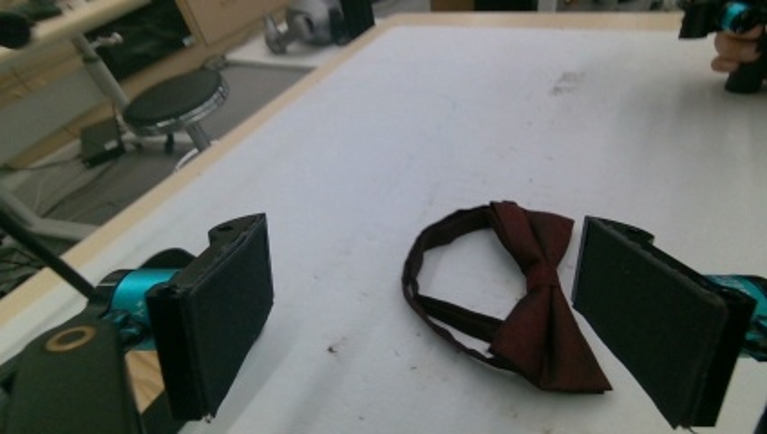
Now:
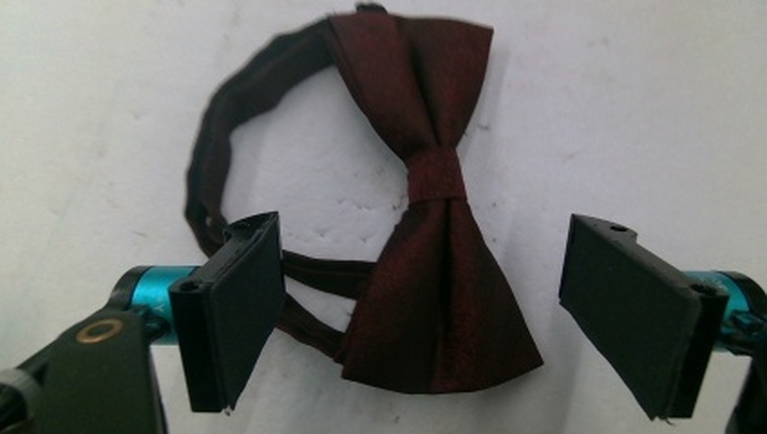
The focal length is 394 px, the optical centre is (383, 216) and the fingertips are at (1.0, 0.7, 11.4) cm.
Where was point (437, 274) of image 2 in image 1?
[545, 322]
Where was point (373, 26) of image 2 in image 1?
[512, 209]
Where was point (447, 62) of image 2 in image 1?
[550, 229]
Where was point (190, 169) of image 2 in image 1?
[407, 261]
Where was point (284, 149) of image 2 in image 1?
[453, 263]
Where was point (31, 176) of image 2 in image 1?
[306, 259]
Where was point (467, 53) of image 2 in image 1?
[560, 227]
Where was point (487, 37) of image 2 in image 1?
[570, 223]
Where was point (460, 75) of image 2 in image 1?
[557, 235]
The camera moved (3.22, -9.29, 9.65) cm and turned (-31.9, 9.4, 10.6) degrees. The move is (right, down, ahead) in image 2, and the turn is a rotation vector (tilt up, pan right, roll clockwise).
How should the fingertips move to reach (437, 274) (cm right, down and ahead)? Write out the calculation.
Match in image 1: (545, 322)
Lens distortion: small
Without the rotation = (545, 322) rotated by (31.9, -9.4, -10.6) degrees = (471, 72)
Disparity in y = 72 - 274 = -202 px
Pixels from centre = 72 - 216 = -144 px
Depth = (focal length × move down - pixels from centre × move ahead) / disparity = (394 × (-9.29) - (-144) × 9.65) / (-202) = (-3660.26 - (-1389.6)) / (-202) = -2270.66 / (-202) = 11.2 cm
Right of the camera = (x - centre x) × depth / focal length = (437 - 383) × 11.2 / 394 = 1.5 cm
Down from the camera = (y - centre y) × depth / focal length = (274 - 216) × 11.2 / 394 = 1.6 cm
From the fingertips = (right, down, depth) - fingertips = (1.5, 1.6, 11.2) - (1.0, 0.7, 11.4) = (0.5, 0.9, -0.2) cm
Is that point where the fingertips would close? yes
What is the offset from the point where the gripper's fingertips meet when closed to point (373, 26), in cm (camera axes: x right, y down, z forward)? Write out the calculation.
Match in image 1: (512, 209)
Lens distortion: small
Without the rotation = (512, 209) rotated by (31.9, -9.4, -10.6) degrees = (434, -56)
Disparity in y = -56 - 26 = -82 px
Pixels from centre = -56 - 216 = -272 px
Depth = (focal length × move down - pixels from centre × move ahead) / disparity = (394 × (-9.29) - (-272) × 9.65) / (-82) = (-3660.26 - (-2624.8)) / (-82) = -1035.46 / (-82) = 12.6 cm
Right of the camera = (x - centre x) × depth / focal length = (373 - 383) × 12.6 / 394 = -0.3 cm
Down from the camera = (y - centre y) × depth / focal length = (26 - 216) × 12.6 / 394 = -6.1 cm
From the fingertips = (right, down, depth) - fingertips = (-0.3, -6.1, 12.6) - (1.0, 0.7, 11.4) = (-1.3, -6.8, 1.2) cm
Is that point where the fingertips would close? no
